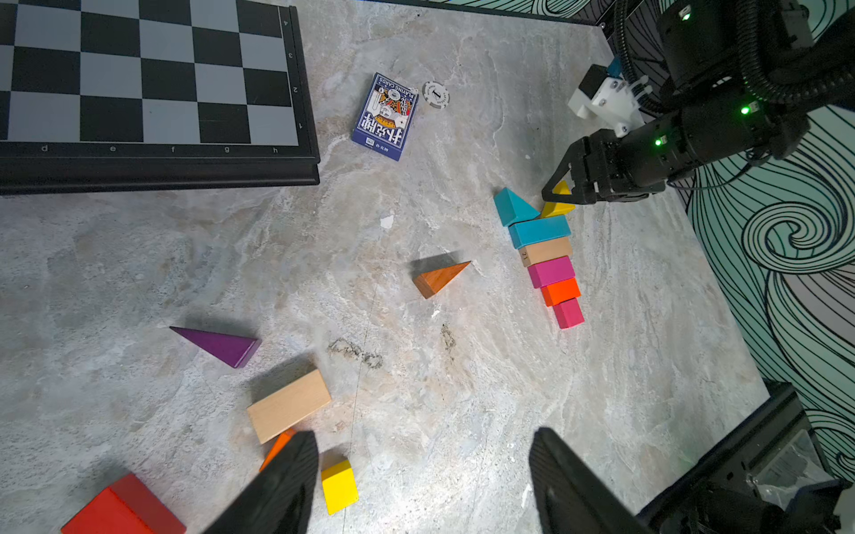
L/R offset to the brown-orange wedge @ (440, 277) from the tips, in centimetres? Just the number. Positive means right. 1.9
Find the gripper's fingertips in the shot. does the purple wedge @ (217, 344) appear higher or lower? higher
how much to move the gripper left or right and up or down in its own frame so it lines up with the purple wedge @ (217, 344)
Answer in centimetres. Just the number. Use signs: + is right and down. (-16.1, 6.6)
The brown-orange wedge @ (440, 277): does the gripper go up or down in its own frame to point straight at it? down
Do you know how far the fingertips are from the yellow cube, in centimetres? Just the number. 19.6
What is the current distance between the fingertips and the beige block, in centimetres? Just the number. 18.8
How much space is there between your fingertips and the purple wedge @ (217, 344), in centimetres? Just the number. 21.4
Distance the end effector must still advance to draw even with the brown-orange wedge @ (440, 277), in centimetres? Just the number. 21.5
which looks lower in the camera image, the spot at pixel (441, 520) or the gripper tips the spot at pixel (441, 520)
